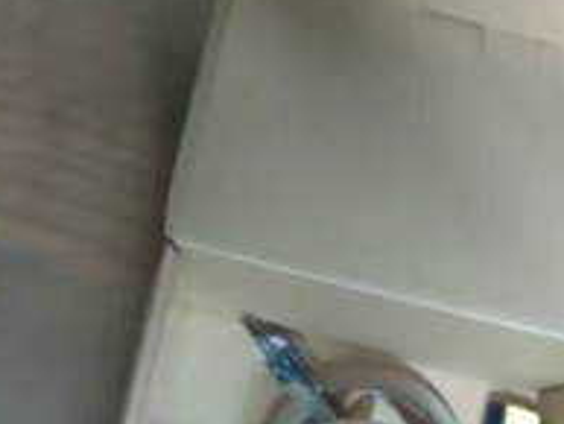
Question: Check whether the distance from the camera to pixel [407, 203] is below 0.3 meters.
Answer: No

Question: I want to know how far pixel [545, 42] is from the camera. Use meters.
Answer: About 0.406 meters

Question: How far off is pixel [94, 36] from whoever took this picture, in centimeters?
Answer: About 45.7 centimeters

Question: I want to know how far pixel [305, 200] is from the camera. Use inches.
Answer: About 14.0 inches

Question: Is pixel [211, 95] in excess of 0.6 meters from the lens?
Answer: No

